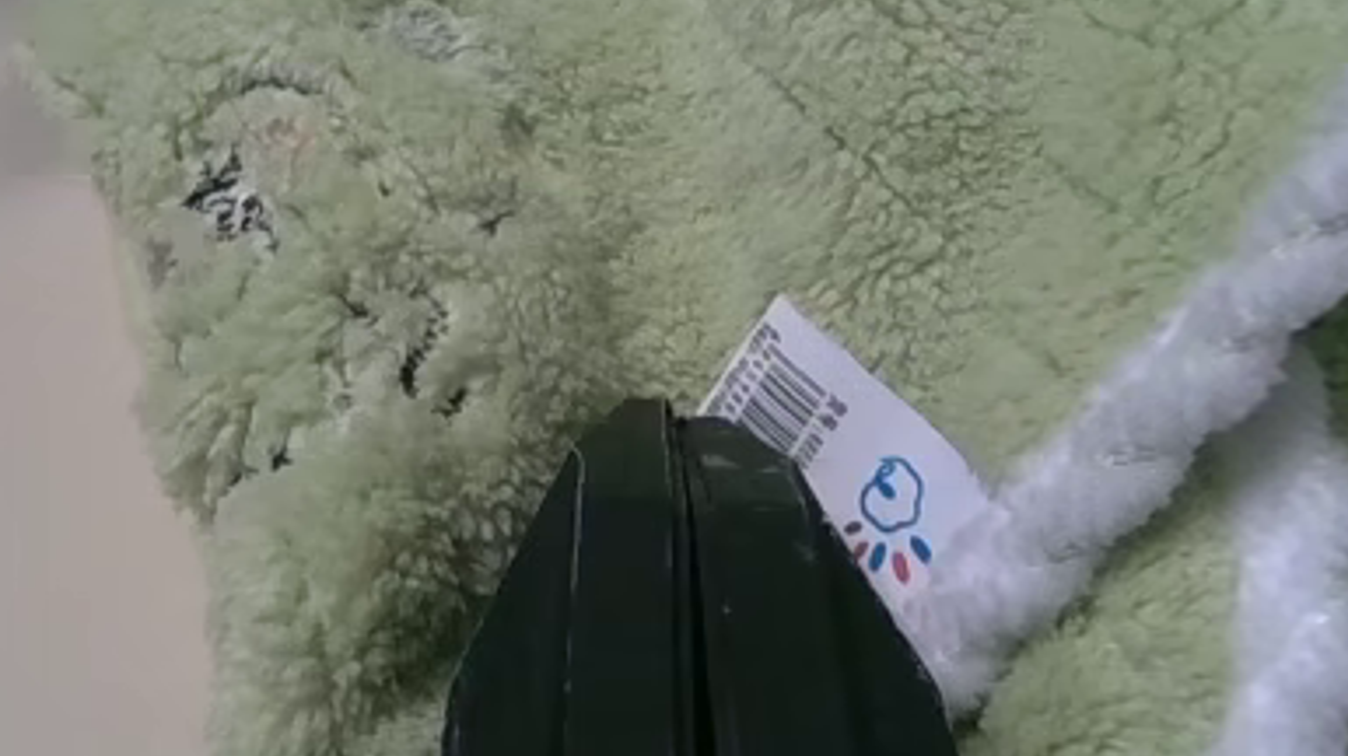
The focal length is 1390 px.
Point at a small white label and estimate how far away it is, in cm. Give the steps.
Pixel: (894, 484)
Endpoints: (740, 348), (936, 544)
Apparent span = sqrt((936 - 740)^2 + (544 - 348)^2) = 277 px
Real span ≈ 2.5 cm
Distance from the camera = focal length * real span / apparent span = 1390 * 2.5 / 277 = 12.5 cm
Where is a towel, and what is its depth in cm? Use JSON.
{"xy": [1055, 1], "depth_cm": 12.3}
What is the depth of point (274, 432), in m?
0.12
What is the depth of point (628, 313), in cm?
13.3
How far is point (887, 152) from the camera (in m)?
0.13
